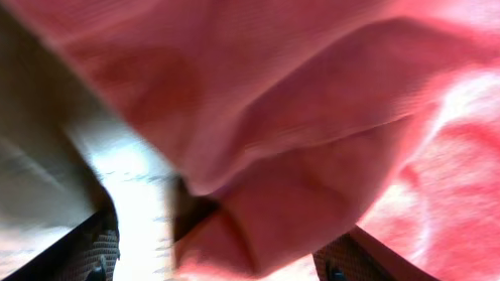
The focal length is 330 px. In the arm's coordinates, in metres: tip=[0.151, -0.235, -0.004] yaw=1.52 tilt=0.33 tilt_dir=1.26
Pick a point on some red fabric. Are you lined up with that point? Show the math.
Red fabric: at (307, 53)
Where the gripper would land: (212, 225)
Error right in the image ~ 0.021 m
Error up in the image ~ 0.050 m
Image right, in the arm's axes = (cos(yaw), sin(yaw)) = (cos(1.52), sin(1.52)) = (0.051, 0.999)
Image up, in the arm's axes = (-sin(yaw), cos(yaw)) = (-0.999, 0.051)
Move = error right * image right + error up * image up = 0.021 * (0.051, 0.999) + 0.050 * (-0.999, 0.051) = (-0.049, 0.024) m
Goal = tip + move = (0.151, -0.235) + (-0.049, 0.024) = (0.102, -0.211) m
Length of the move = sqrt((-0.049)**2 + 0.024**2) = 0.055 m
Lined up (within 0.02 m)? 0.055 >= 0.02, so no
